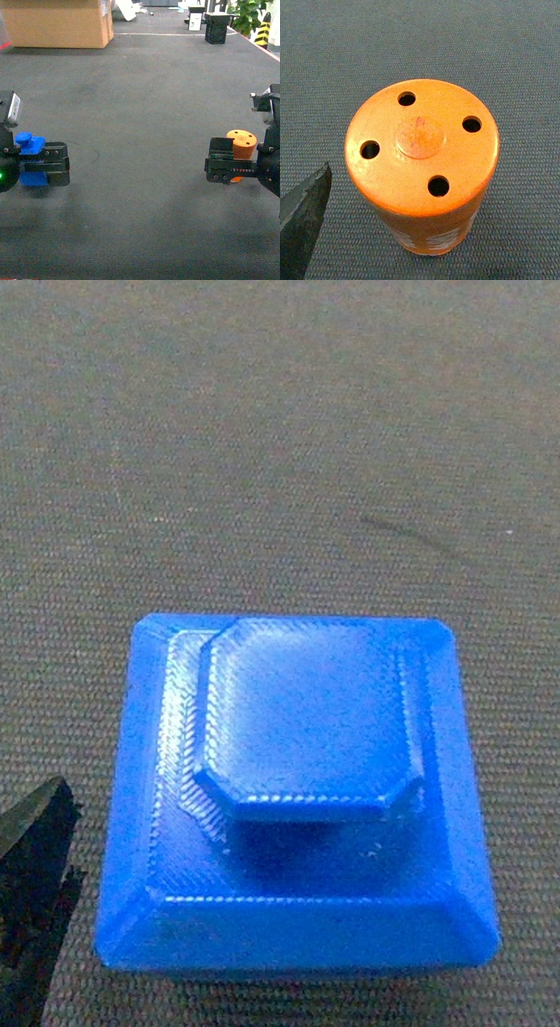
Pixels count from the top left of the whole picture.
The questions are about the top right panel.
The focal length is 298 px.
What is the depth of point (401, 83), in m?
0.094
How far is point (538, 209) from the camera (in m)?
0.152
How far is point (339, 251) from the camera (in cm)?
14.7
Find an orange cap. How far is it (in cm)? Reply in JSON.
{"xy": [421, 150], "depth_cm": 8.0}
